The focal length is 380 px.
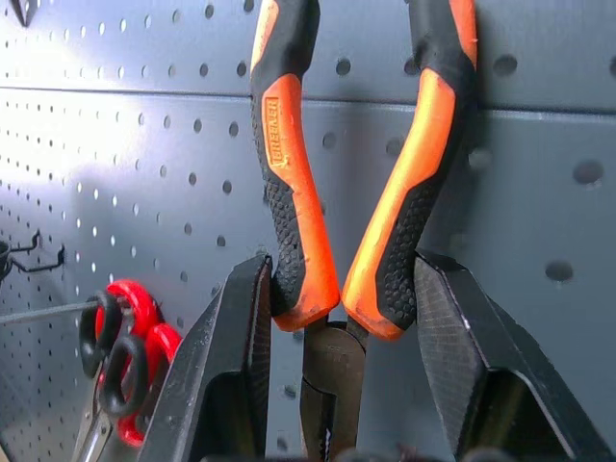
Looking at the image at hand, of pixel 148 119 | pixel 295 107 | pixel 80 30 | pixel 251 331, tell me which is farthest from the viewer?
pixel 80 30

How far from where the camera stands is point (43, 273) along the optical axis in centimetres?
28.6

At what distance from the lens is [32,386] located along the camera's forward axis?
0.329m

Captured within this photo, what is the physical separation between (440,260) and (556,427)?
0.037 meters

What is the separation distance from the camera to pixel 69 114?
0.240m

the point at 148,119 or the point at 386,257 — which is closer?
the point at 386,257

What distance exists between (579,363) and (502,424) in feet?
0.162

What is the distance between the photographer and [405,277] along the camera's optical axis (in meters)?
0.085

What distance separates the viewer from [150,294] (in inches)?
7.82

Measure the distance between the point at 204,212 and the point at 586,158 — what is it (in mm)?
134

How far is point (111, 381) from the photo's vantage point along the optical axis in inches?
7.56

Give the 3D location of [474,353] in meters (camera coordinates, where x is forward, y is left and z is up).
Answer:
(0.062, -0.028, -0.020)

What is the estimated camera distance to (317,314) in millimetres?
85

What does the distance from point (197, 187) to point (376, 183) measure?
84 millimetres

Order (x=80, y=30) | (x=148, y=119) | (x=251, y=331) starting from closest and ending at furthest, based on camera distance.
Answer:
(x=251, y=331), (x=148, y=119), (x=80, y=30)

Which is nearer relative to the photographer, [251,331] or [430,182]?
[251,331]

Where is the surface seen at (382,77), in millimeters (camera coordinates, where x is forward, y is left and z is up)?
(115, -24, 47)

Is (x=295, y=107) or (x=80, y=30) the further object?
(x=80, y=30)

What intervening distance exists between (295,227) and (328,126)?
0.177 feet

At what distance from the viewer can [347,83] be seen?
0.122m

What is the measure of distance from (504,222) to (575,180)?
1.8 centimetres

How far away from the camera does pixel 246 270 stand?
0.084 metres

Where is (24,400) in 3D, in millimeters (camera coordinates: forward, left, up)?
(345, 255, -155)
